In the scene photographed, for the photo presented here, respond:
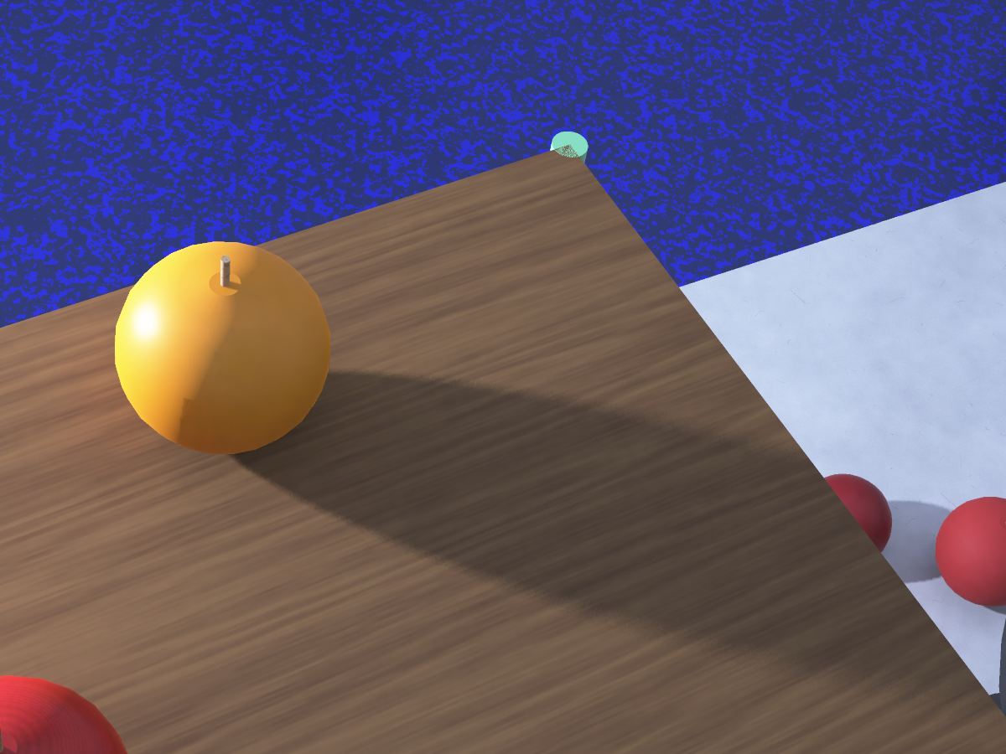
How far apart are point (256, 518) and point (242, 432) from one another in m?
0.030

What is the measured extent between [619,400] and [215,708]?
6.30 inches

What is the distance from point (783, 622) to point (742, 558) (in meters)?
0.023

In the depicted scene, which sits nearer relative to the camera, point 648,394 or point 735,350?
point 648,394

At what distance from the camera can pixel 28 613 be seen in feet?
1.775

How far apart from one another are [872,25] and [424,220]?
235.8 centimetres

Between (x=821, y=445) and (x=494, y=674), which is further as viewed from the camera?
(x=821, y=445)

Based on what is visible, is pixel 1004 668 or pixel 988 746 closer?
pixel 988 746

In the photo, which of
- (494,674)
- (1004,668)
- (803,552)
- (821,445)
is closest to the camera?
(494,674)

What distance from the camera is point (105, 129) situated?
8.458ft

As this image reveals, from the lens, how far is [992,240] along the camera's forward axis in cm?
138.4

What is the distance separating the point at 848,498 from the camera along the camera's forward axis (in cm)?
116.0

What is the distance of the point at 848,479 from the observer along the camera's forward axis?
3.844 feet

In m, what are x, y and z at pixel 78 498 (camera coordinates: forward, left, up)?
(0.566, 0.120, -0.034)

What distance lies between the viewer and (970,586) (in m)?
1.162

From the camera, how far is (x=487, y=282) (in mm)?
635

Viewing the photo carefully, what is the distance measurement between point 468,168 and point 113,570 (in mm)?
2089

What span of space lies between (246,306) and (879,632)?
7.92 inches

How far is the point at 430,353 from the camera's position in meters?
0.614

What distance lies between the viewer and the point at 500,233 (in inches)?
25.53

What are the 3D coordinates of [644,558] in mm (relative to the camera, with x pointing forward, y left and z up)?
(577, -41, -52)

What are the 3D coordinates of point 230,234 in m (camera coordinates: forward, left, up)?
(2.494, 0.338, 0.178)

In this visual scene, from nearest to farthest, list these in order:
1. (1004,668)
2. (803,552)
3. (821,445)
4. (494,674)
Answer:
(494,674) → (803,552) → (1004,668) → (821,445)
